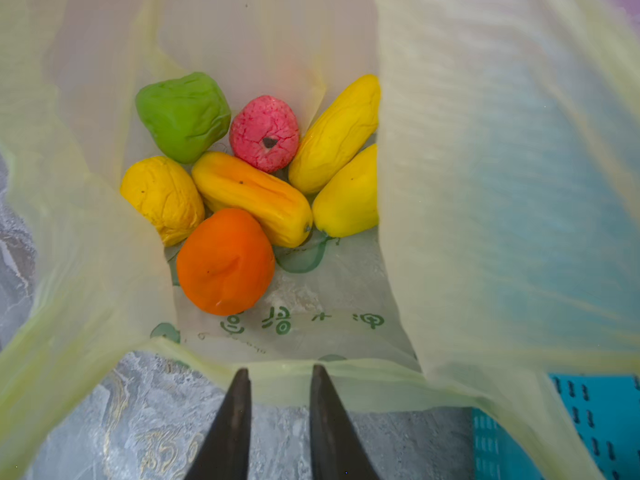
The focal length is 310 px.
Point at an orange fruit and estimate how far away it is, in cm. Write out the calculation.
Pixel: (225, 256)
Edge pixels: (190, 300), (262, 229)
Span in the image = sqrt((262 - 190)^2 + (300 - 229)^2) = 101 px
Real span ≈ 7.1 cm
Depth = focal length * real span / span in the image = 310 * 7.1 / 101 = 21.8 cm
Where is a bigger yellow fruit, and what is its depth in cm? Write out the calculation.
Pixel: (342, 129)
Edge pixels: (319, 118), (357, 151)
Span in the image = sqrt((357 - 319)^2 + (151 - 118)^2) = 50 px
Real span ≈ 4.4 cm
Depth = focal length * real span / span in the image = 310 * 4.4 / 50 = 27.3 cm
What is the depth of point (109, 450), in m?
0.22
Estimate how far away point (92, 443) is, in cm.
22.2
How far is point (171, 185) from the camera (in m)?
0.25
